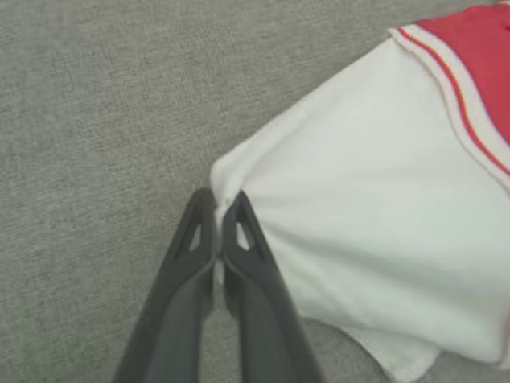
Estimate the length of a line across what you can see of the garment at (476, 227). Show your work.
Actual span: about 16.4 cm
Opposite edges: (460, 13), (487, 361)
Apparent span = sqrt((487 - 460)^2 + (361 - 13)^2) = 349 px
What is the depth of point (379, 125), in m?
0.161
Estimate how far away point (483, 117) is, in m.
0.170
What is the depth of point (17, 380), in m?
0.141
